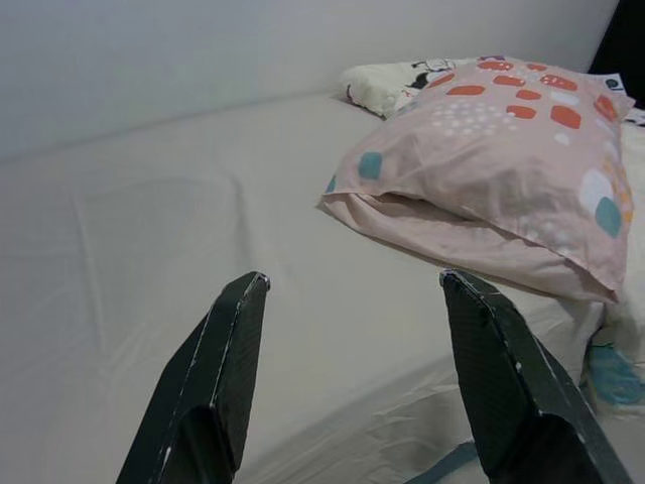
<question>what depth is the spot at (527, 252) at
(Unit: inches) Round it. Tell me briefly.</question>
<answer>The distance between the lens and the spot at (527, 252) is 20 in.</answer>
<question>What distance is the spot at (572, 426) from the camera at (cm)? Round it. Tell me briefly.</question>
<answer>The spot at (572, 426) appears at a camera distance of 6 cm.</answer>
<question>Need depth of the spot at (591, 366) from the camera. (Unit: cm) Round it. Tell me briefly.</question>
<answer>From the viewpoint of this photo, the spot at (591, 366) is 61 cm away.</answer>
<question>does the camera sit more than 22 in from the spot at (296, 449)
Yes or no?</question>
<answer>No.</answer>
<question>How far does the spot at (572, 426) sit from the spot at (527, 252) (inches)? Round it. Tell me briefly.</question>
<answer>Between the spot at (527, 252) and the spot at (572, 426), the distance is 20 in.</answer>
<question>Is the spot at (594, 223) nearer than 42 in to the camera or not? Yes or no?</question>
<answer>Yes.</answer>
